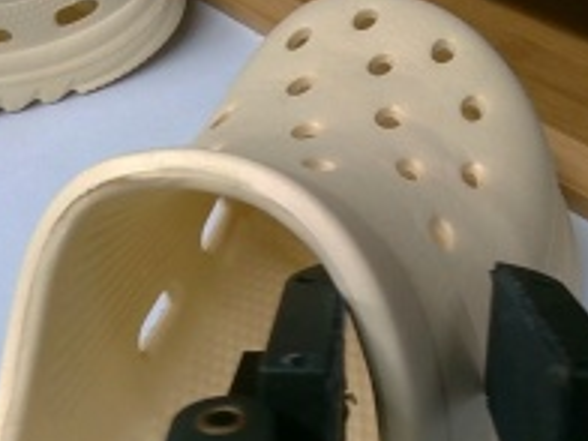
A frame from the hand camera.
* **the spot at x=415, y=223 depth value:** 11.2 cm.
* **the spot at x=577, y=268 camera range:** 18.5 cm.
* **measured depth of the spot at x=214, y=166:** 9.8 cm.
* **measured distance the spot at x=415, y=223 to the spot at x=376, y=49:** 6.9 cm.
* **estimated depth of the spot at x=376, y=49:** 16.6 cm.
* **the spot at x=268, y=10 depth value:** 29.7 cm.
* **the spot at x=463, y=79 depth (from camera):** 15.8 cm.
